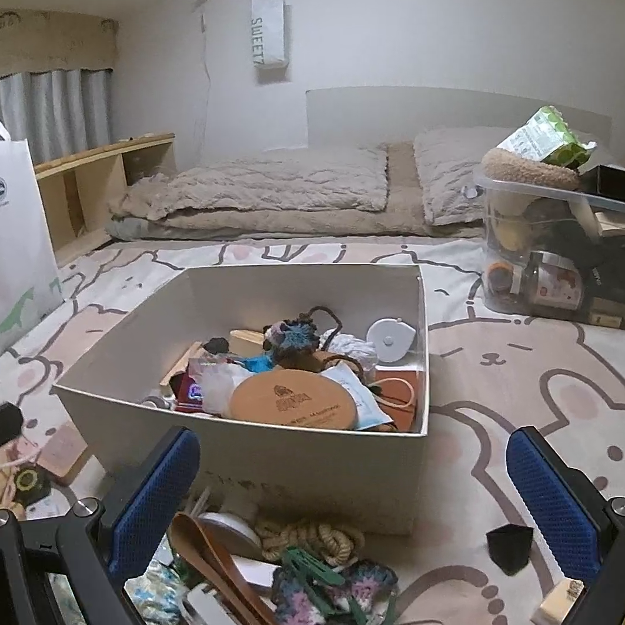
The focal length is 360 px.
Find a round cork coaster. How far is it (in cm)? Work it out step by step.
Pixel: (281, 397)
Opposite edges: (233, 393), (354, 403)
Apparent span = √((354 - 233)² + (403 - 393)²) = 121 px
Real span ≈ 9.5 cm
Distance from the camera = focal length × real span / apparent span = 360 × 9.5 / 121 = 28.3 cm
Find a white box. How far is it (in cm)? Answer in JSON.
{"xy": [294, 471], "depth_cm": 21.0}
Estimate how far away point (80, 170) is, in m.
0.910
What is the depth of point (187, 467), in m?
0.096
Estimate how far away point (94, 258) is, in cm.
77.9
